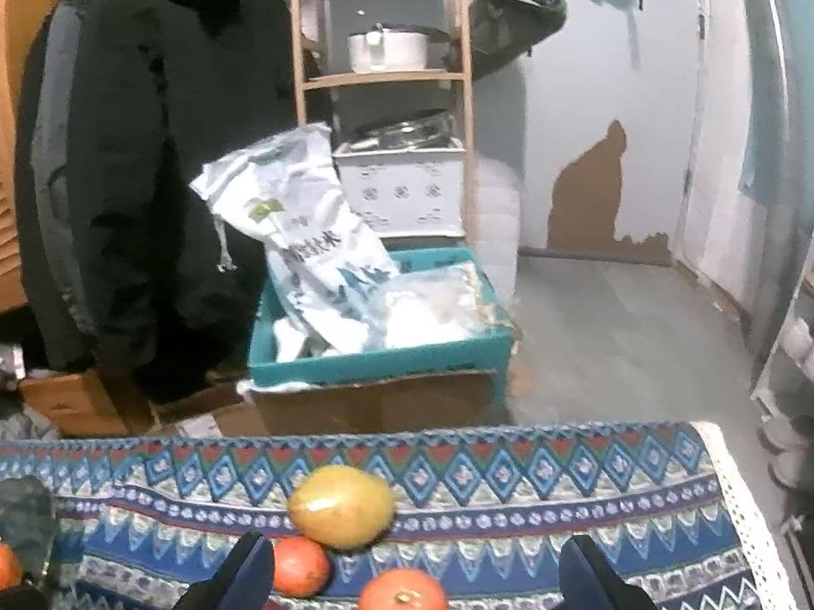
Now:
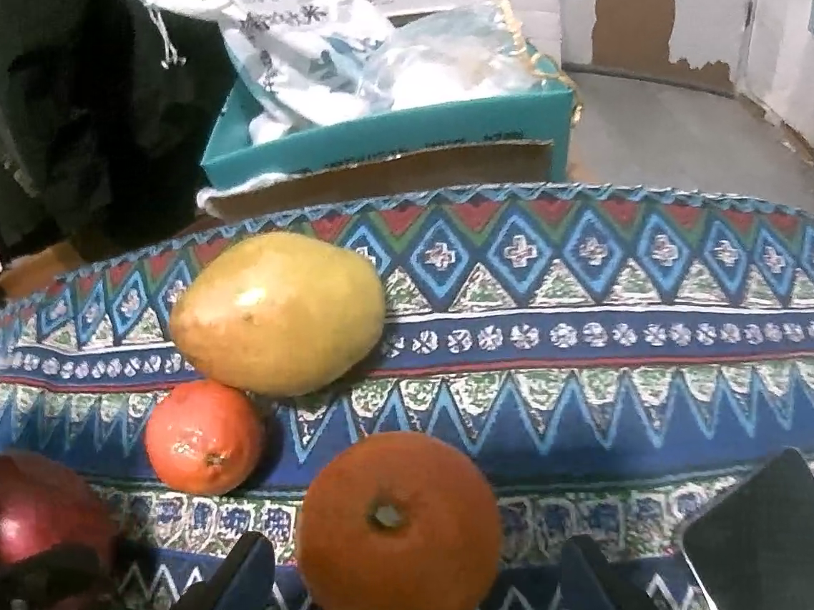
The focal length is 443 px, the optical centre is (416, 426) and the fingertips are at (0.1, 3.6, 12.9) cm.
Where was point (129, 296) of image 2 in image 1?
[222, 471]
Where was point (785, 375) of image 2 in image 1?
[616, 532]
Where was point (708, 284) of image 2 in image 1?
[570, 486]
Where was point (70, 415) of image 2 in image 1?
[180, 541]
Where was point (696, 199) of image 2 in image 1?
[571, 432]
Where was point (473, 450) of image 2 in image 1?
[436, 578]
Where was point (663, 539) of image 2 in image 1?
out of view
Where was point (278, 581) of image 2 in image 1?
out of view
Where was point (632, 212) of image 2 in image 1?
[529, 447]
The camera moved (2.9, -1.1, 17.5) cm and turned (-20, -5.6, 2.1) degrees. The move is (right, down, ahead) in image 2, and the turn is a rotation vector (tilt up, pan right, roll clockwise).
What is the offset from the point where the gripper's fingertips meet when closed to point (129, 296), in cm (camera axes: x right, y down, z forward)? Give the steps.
Match in image 1: (222, 471)
Lens distortion: too large to triangulate
Depth ≈ 21.7 cm
Right of the camera ≈ -17.2 cm
Down from the camera ≈ -7.8 cm
Offset = (right, down, depth) - fingertips = (-17.2, -7.8, 21.7) - (0.1, 3.6, 12.9) = (-17.3, -11.4, 8.8) cm
Is that point where the fingertips would close? no
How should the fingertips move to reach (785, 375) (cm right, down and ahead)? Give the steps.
Match in image 1: (616, 532)
Lens distortion: too large to triangulate
Depth ≈ 15.3 cm
Right of the camera ≈ 17.4 cm
Down from the camera ≈ -2.4 cm
Offset = (right, down, depth) - fingertips = (17.4, -2.4, 15.3) - (0.1, 3.6, 12.9) = (17.3, -6.0, 2.4) cm
Is that point where the fingertips would close? no
